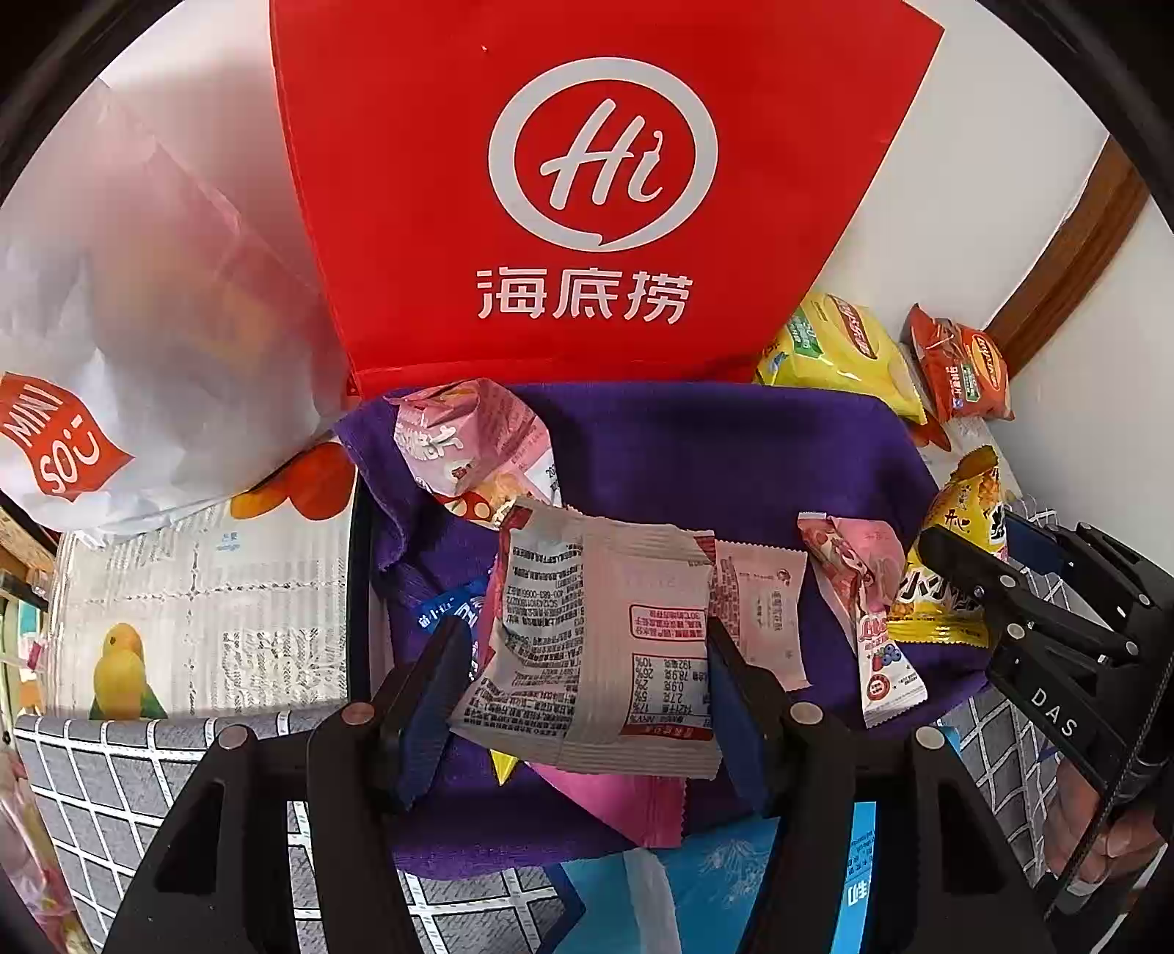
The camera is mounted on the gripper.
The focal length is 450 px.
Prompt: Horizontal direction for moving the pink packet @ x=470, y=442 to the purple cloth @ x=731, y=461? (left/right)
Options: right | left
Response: right

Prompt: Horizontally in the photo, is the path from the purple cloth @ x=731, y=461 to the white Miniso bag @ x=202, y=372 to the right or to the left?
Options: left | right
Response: left

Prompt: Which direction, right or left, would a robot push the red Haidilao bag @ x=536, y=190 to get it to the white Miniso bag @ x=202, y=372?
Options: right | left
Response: left

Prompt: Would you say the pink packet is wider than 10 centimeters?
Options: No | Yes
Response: No

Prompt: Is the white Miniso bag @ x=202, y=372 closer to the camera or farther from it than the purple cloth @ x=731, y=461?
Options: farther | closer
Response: closer

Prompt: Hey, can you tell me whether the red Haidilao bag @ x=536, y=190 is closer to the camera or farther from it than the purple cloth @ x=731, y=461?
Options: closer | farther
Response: closer

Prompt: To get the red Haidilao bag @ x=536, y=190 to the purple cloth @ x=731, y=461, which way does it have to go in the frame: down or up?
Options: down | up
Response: down

